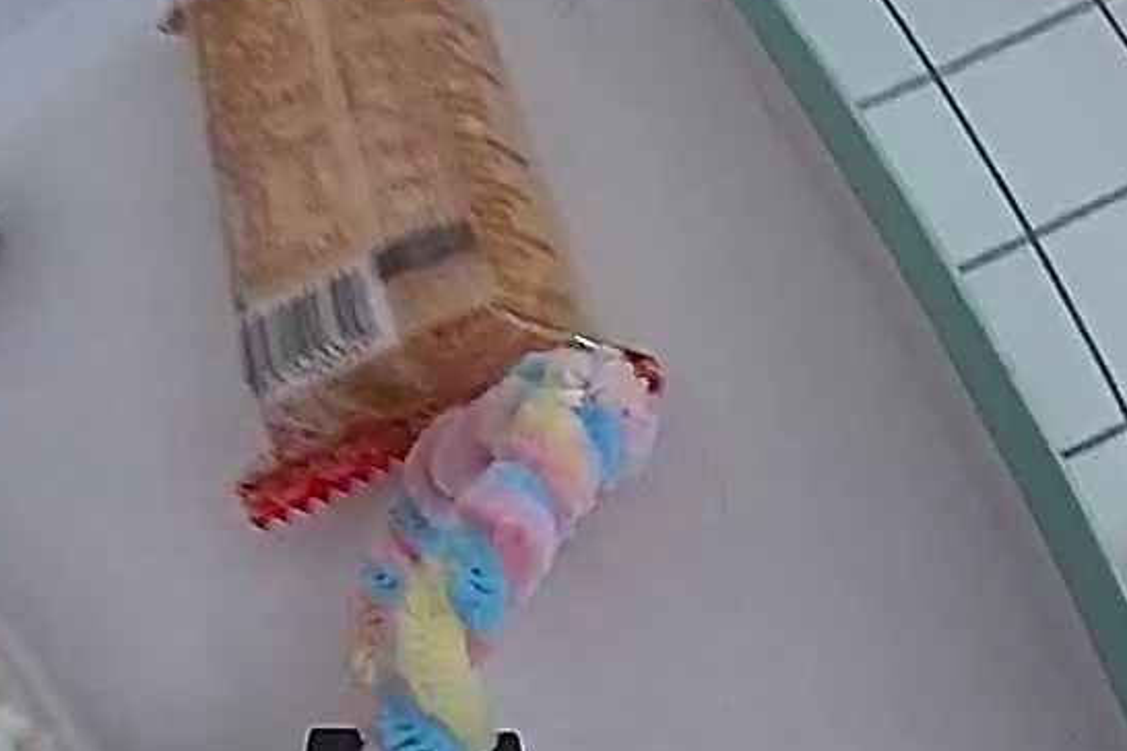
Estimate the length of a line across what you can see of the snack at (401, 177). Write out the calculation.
Real size ≈ 4.2 cm
Edge pixels: (225, 226), (523, 144)
Size in pixels = √((523 − 225)² + (226 − 144)²) = 309 px
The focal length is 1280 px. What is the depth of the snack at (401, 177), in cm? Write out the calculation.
Distance from the camera = focal length × real size / size in pixels = 1280 × 4.2 / 309 = 17.4 cm
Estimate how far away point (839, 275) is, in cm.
15.3
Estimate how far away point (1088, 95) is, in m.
0.156
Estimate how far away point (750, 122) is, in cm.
16.6
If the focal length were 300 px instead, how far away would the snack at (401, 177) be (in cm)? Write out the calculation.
Distance from the camera = focal length × real size / size in pixels = 300 × 4.2 / 309 = 4.1 cm
